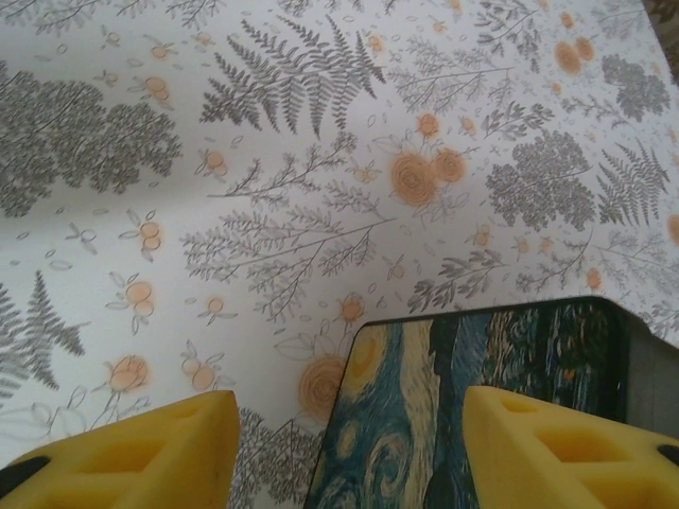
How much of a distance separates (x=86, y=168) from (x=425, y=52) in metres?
0.29

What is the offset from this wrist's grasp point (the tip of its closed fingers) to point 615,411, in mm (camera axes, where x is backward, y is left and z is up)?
(-21, -75, -10)

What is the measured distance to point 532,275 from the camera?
1.192 feet

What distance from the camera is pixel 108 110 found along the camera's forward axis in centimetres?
24.8

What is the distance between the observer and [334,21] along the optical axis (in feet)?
1.10

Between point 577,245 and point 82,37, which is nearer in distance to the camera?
point 82,37

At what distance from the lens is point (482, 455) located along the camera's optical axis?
0.271 feet

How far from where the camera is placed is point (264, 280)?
26.5 centimetres

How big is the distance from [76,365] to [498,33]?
1.506 feet

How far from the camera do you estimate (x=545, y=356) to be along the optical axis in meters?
0.14

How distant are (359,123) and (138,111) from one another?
0.510 feet

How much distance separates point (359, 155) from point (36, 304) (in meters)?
0.22

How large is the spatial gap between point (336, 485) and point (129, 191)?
0.671ft

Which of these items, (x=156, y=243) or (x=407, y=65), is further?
(x=407, y=65)

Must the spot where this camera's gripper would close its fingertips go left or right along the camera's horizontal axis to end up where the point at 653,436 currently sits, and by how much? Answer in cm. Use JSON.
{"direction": "right", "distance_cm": 4.9}

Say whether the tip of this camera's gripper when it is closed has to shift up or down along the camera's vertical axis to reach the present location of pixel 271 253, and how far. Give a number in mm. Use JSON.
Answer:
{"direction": "up", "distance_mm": 35}

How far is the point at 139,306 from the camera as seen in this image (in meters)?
0.23

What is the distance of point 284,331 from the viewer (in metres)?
0.26

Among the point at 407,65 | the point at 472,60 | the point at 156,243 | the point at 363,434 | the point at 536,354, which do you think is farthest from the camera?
the point at 472,60

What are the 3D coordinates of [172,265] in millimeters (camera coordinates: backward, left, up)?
(-244, 101, -6)

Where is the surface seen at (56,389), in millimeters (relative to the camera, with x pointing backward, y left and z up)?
(-208, 146, -69)

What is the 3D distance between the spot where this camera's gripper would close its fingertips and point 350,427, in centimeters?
15.2

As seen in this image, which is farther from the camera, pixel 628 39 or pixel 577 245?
pixel 628 39

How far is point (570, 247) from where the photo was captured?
0.39m

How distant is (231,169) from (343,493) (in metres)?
0.20

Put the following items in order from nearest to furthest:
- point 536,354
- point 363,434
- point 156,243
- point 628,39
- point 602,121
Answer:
point 536,354, point 363,434, point 156,243, point 602,121, point 628,39

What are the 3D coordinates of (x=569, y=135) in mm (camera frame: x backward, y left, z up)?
(-430, -237, 126)
